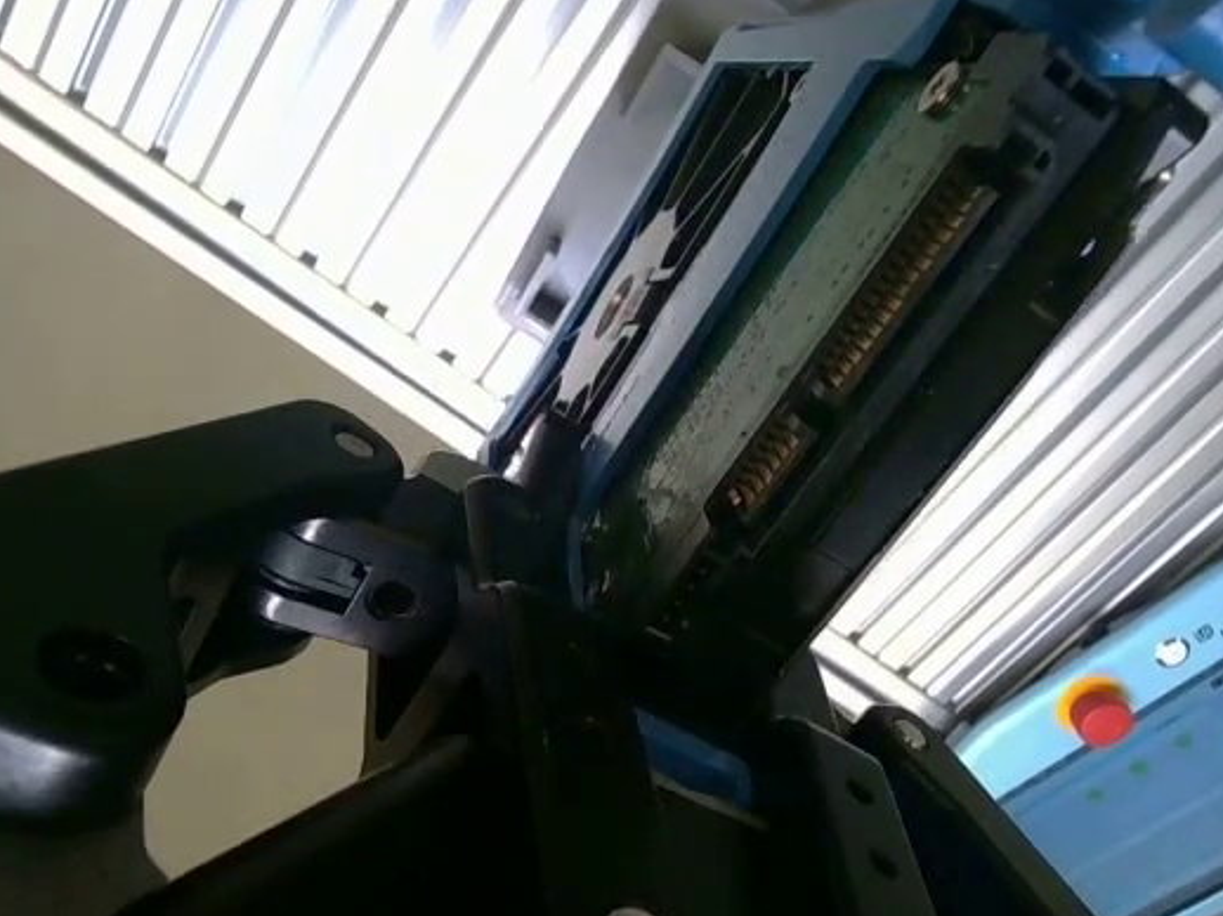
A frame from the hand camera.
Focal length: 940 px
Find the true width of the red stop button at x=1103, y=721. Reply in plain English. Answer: A grasp on the red stop button at x=1103, y=721 requires a jaw opening of about 31mm.
